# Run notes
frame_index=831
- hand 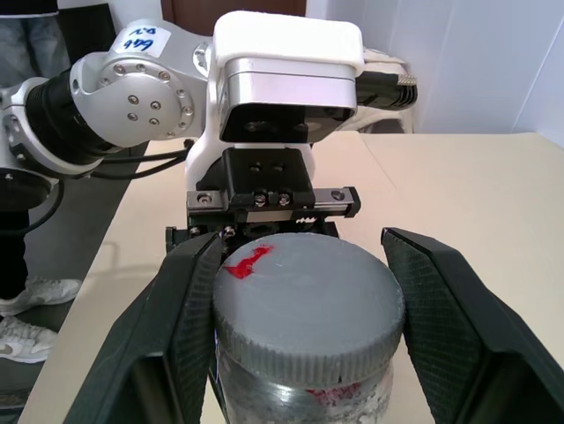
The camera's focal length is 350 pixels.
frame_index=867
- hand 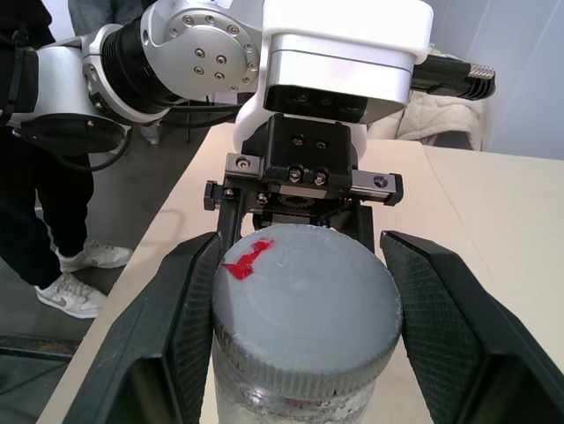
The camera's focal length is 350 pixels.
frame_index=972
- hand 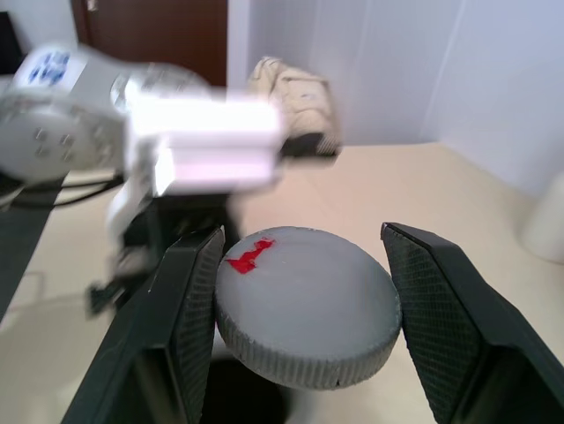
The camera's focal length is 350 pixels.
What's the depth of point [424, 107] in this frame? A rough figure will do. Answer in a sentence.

The camera sees point [424, 107] at a depth of 824 millimetres.

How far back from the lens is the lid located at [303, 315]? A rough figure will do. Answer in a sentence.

The distance between the lens and the lid located at [303, 315] is 83 millimetres.

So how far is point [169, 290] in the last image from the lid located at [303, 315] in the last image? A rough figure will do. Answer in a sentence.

The segment joining point [169, 290] in the last image and the lid located at [303, 315] in the last image has a length of 33 millimetres.

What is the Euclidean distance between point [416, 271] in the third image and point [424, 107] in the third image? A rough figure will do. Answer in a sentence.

As the crow flies, point [416, 271] in the third image to point [424, 107] in the third image is 852 millimetres.

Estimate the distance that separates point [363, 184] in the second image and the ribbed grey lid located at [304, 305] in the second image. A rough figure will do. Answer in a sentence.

The actual distance between point [363, 184] in the second image and the ribbed grey lid located at [304, 305] in the second image is close to 82 millimetres.

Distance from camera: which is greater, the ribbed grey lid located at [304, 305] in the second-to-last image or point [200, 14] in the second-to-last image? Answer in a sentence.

Seen from the camera, of the ribbed grey lid located at [304, 305] in the second-to-last image and point [200, 14] in the second-to-last image the further one is point [200, 14] in the second-to-last image.

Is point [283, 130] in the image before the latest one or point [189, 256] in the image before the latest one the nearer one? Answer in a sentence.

Measured from the camera, the closer of point [283, 130] in the image before the latest one and point [189, 256] in the image before the latest one is point [189, 256] in the image before the latest one.

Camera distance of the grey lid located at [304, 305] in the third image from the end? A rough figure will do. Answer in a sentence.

Looking through the camera, the grey lid located at [304, 305] in the third image from the end is about 79 millimetres away.

